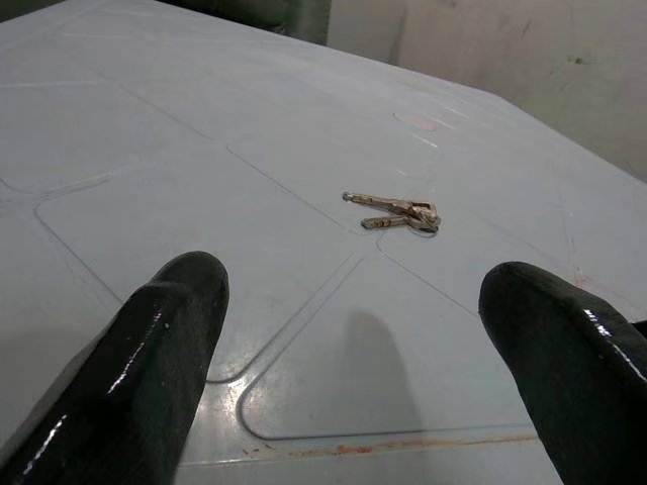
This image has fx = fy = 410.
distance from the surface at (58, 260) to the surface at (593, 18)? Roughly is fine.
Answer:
1079 mm.
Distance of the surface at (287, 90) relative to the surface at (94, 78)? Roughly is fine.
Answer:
172 mm.
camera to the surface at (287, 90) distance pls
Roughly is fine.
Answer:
393 mm.
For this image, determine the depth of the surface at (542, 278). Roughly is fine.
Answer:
85 mm.
